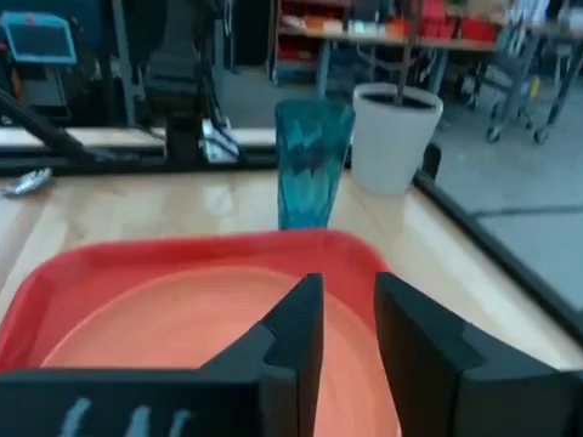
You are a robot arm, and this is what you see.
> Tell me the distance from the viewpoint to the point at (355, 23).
Around 3.38m.
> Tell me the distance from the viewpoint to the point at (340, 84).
Around 3.74m.
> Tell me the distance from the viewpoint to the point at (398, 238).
Around 0.50m.
